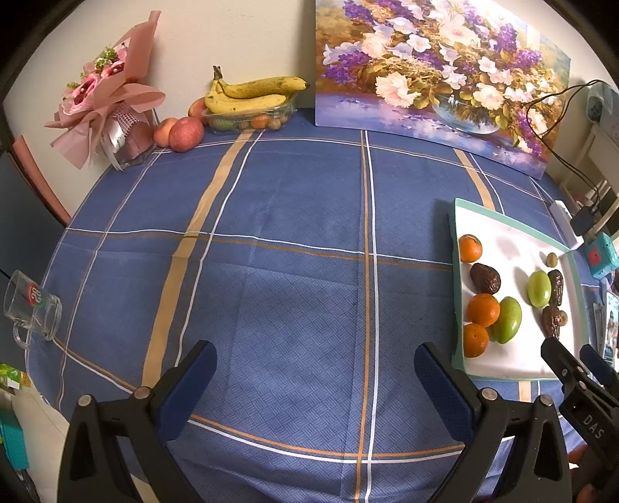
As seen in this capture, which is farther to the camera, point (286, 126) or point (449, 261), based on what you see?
point (286, 126)

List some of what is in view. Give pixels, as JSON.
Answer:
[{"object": "pink bouquet", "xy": [104, 100]}, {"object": "glass mug", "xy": [30, 309]}, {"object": "clear fruit container", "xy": [251, 119]}]

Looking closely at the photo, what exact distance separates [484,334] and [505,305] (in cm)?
4.8

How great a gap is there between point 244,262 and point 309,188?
5.45 inches

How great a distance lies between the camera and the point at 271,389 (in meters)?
0.197

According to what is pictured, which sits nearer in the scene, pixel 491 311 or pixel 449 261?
pixel 491 311

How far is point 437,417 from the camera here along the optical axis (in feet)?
0.581

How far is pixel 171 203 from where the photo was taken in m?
0.313

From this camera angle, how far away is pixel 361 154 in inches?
13.89

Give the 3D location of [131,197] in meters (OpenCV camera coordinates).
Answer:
(-0.340, -0.140, 0.332)

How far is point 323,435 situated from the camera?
0.176 m

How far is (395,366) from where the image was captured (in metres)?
0.206

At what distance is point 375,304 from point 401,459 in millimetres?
163

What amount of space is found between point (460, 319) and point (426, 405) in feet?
0.300

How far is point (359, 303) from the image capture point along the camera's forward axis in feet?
0.778

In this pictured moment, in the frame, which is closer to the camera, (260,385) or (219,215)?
(260,385)

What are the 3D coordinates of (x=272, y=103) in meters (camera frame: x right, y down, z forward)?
(-0.076, -0.315, 0.360)

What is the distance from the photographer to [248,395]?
0.194m
